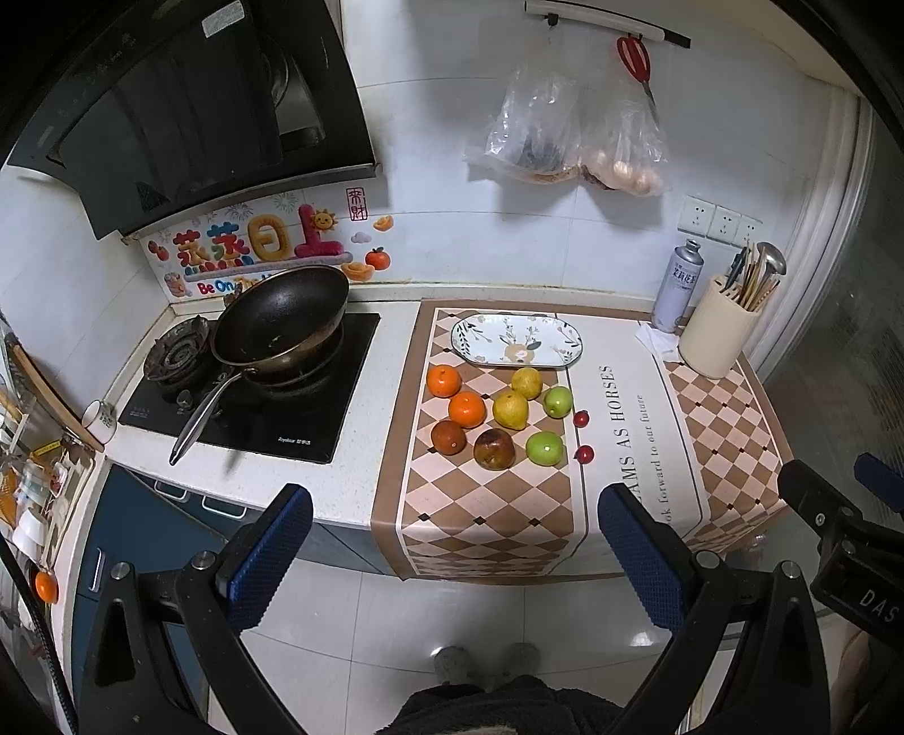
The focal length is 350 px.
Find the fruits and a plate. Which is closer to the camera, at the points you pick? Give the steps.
Fruits: at (511, 409), depth ≈ 57.4 cm
Plate: at (517, 340), depth ≈ 73.9 cm
Depths: 57.4 < 73.9
Answer: fruits
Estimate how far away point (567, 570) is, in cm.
62.8
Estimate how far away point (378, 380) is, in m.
0.685
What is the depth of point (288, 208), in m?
0.673
